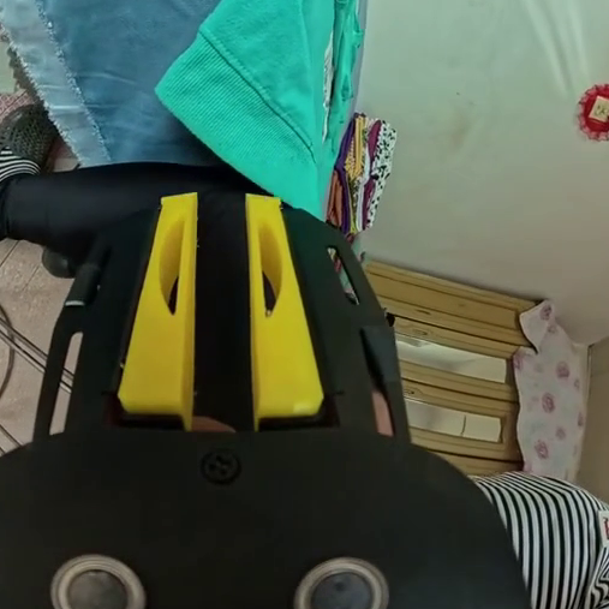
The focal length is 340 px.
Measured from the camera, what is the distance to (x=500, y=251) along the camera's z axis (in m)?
2.194

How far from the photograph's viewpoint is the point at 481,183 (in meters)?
1.709

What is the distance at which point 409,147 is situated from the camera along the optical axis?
63.51 inches

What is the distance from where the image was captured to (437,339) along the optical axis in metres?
2.379

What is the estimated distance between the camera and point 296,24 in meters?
0.220

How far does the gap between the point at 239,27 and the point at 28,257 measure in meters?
0.803

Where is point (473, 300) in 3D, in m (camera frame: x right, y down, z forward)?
(1.300, 0.032, 2.510)

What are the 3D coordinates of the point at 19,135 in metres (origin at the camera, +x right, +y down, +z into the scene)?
(-0.548, -0.303, 0.435)

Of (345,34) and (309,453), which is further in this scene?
(345,34)

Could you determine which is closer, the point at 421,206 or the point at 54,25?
the point at 54,25

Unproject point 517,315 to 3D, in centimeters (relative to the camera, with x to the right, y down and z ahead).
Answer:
(167.1, 17.6, 247.3)

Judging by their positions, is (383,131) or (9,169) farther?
(383,131)

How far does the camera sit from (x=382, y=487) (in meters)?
0.059

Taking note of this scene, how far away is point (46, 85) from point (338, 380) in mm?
554

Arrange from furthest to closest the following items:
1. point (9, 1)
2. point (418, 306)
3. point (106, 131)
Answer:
point (418, 306), point (106, 131), point (9, 1)

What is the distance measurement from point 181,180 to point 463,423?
248.9 cm

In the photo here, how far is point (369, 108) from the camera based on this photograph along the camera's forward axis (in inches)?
56.99

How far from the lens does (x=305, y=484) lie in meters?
0.056

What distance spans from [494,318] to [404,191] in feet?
4.193

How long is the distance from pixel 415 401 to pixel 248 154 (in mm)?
2308

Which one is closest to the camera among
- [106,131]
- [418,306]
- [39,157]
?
[106,131]

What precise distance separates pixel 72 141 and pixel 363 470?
61.8 centimetres

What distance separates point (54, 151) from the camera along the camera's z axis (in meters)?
0.535
